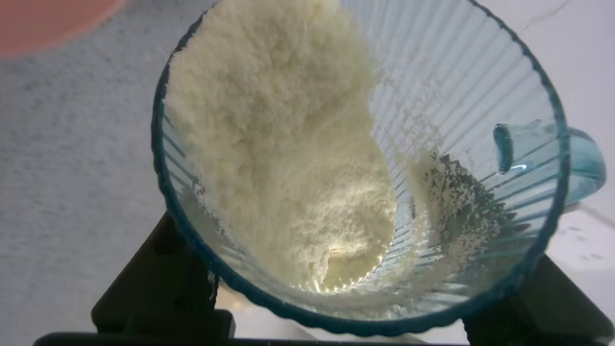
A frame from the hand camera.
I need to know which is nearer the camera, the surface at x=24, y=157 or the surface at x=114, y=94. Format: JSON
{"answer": "surface at x=24, y=157"}
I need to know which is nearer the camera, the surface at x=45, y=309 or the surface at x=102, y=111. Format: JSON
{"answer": "surface at x=102, y=111"}
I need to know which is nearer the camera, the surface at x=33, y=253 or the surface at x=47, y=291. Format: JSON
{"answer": "surface at x=33, y=253"}
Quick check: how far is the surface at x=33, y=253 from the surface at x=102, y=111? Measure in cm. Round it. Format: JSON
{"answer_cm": 14}
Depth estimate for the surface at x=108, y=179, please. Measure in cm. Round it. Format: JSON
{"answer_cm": 30}
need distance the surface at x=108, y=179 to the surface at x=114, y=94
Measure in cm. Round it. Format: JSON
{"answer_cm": 9}
